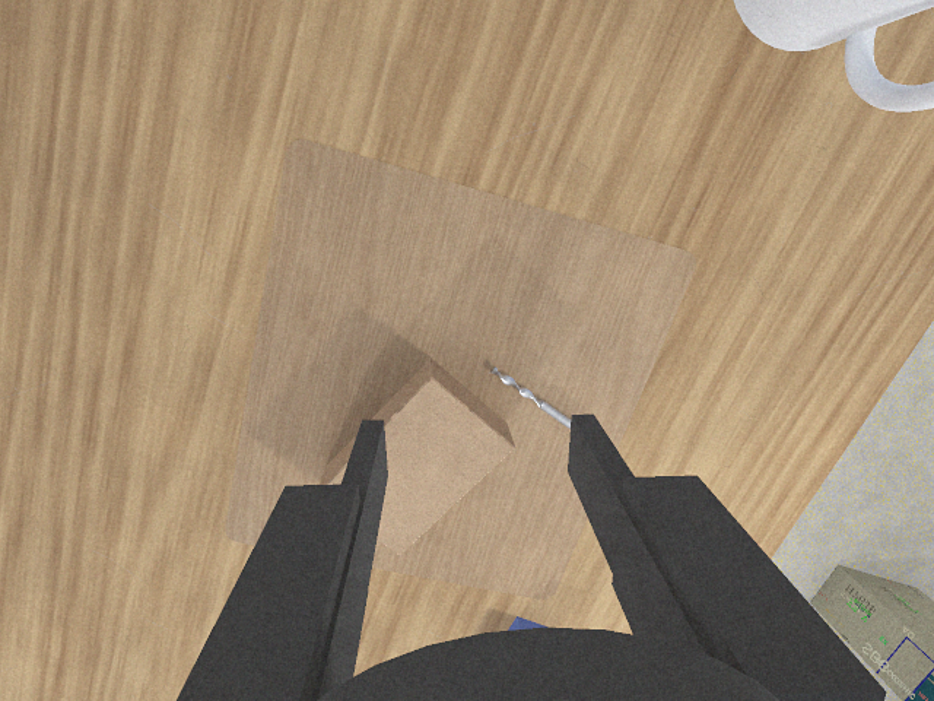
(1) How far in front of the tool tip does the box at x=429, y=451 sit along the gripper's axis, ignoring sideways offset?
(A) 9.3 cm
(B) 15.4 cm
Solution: A
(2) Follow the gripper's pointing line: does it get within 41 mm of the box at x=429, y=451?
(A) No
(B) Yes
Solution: A
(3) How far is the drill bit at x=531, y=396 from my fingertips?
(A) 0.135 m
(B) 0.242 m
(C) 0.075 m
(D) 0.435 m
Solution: A
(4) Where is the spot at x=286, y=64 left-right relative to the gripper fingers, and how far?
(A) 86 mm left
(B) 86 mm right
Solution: A
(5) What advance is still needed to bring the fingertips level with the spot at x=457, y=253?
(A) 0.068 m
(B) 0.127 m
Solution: B
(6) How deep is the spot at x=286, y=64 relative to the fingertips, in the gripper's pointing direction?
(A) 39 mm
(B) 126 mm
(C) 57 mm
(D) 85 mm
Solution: B
